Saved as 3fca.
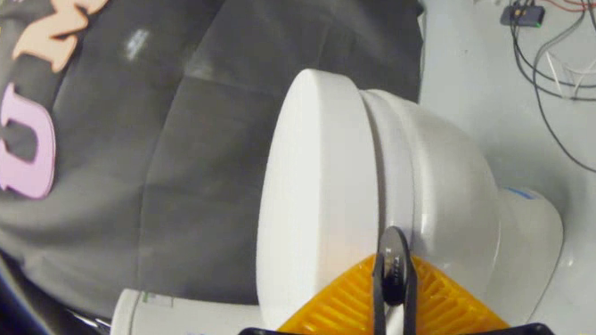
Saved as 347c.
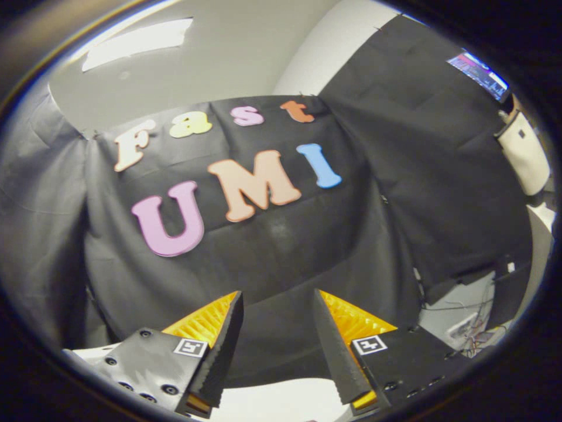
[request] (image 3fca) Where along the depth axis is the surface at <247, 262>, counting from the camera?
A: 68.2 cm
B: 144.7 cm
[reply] A
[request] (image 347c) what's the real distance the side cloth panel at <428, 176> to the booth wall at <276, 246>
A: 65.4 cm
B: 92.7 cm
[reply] B
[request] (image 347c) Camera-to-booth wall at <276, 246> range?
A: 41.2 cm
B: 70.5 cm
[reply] B
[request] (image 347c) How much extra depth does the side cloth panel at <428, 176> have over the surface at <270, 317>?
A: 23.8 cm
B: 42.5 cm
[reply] A
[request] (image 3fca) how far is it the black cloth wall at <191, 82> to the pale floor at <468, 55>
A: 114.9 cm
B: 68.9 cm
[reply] B
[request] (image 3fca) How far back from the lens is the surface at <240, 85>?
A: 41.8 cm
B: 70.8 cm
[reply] B
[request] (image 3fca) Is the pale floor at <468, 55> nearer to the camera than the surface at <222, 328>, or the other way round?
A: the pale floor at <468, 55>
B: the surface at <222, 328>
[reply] B
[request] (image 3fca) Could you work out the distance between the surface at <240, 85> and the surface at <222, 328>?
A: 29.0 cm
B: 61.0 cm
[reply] B
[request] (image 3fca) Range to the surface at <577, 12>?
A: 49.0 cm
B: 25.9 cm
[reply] B
